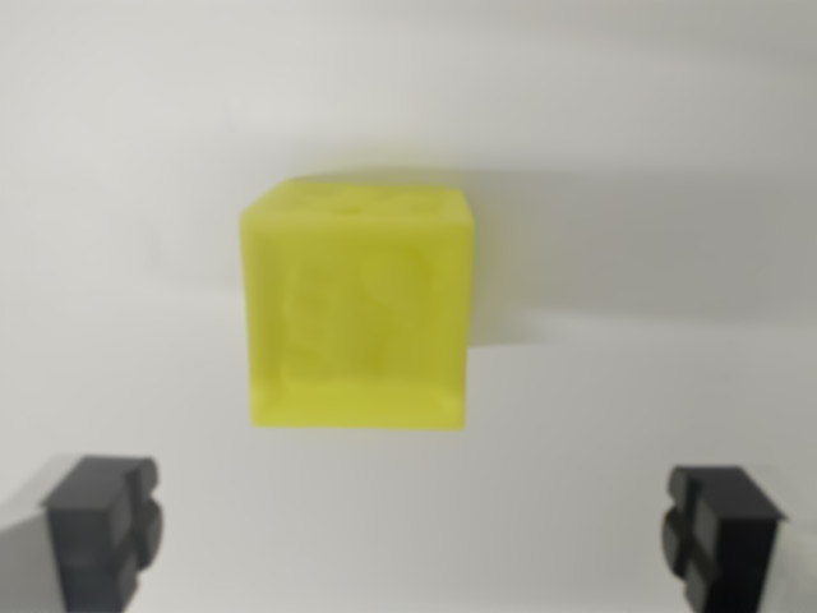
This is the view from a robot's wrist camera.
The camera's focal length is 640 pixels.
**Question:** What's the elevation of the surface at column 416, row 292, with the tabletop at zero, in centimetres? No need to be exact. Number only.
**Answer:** 5

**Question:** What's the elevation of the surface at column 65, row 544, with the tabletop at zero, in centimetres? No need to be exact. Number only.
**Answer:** 12

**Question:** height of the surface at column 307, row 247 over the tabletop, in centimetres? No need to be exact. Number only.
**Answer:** 5

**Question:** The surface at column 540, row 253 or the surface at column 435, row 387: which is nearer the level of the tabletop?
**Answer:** surface at column 540, row 253

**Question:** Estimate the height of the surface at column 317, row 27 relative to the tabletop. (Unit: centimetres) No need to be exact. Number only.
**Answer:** 0

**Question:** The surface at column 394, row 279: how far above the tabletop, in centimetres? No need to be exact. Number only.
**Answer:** 5

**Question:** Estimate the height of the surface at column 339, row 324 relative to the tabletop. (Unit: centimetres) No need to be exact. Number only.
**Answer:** 5

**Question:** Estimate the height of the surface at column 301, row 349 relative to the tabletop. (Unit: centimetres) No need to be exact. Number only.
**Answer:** 5

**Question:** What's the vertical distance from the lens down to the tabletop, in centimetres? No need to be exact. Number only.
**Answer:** 19

